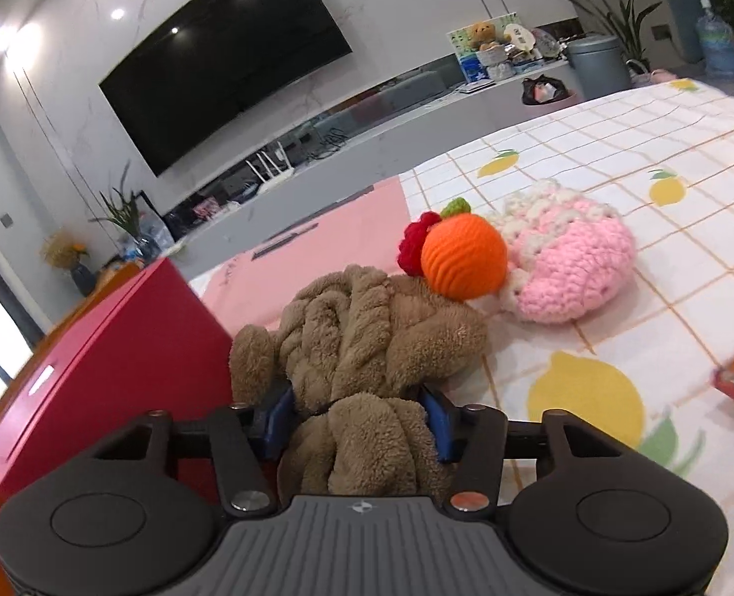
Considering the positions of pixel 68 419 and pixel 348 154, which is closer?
pixel 68 419

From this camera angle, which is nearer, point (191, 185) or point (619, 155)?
point (619, 155)

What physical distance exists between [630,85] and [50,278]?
3.447 meters

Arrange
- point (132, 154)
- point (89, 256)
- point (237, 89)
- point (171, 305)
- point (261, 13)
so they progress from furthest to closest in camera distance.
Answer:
point (89, 256) → point (132, 154) → point (237, 89) → point (261, 13) → point (171, 305)

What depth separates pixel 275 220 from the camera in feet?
5.545

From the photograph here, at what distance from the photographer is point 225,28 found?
128.7 centimetres

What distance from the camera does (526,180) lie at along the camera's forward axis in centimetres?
27.2

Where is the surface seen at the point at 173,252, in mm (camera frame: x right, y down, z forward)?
(-1011, -242, 1773)

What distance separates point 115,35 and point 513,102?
80.89 inches

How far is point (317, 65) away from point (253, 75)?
30.0cm

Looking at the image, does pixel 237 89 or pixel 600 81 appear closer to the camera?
pixel 600 81

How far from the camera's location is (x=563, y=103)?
102.7 cm

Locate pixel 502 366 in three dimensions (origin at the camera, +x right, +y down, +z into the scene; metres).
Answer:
(0.058, 0.029, 0.151)

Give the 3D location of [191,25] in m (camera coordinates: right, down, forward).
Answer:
(-0.814, -1.279, 1.257)

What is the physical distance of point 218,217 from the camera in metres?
1.774

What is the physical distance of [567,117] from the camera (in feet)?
1.127

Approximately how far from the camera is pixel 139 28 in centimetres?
129.4

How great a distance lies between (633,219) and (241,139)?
1.873 m

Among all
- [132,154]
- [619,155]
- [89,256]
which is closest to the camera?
[619,155]

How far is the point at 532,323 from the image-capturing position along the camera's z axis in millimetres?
160

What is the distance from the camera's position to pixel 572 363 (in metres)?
0.133

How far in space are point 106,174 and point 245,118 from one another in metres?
0.970

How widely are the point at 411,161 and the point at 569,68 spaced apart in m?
0.849
